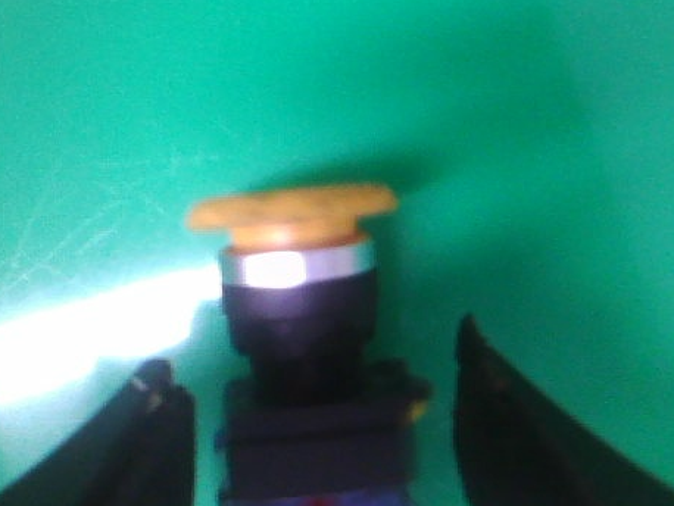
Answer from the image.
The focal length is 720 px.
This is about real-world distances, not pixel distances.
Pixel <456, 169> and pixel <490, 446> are 7.0 centimeters apart.
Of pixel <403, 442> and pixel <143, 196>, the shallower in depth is pixel <403, 442>.
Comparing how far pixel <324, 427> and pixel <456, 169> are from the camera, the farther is pixel <456, 169>.
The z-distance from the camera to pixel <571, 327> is 14.7 centimeters.
